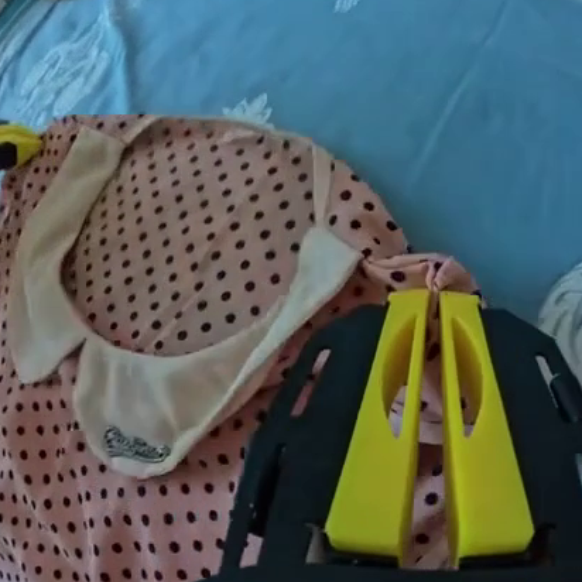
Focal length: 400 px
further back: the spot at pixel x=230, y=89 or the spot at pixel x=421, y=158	The spot at pixel x=230, y=89
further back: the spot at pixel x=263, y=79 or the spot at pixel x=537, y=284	The spot at pixel x=263, y=79
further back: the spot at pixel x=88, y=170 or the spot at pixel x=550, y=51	The spot at pixel x=88, y=170
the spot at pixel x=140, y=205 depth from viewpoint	37 cm
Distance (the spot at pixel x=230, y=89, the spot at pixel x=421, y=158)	22 cm
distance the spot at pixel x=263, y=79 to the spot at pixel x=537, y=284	33 cm
